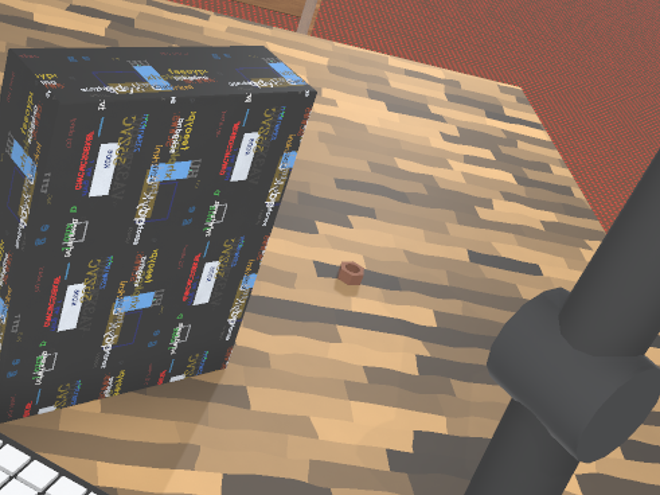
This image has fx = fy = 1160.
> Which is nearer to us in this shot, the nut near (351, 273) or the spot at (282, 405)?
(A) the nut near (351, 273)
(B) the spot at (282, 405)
(B) the spot at (282, 405)
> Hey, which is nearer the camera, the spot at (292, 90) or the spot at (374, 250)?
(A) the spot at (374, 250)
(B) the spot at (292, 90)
(B) the spot at (292, 90)
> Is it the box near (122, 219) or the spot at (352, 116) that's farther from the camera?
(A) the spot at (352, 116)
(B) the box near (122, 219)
(A) the spot at (352, 116)
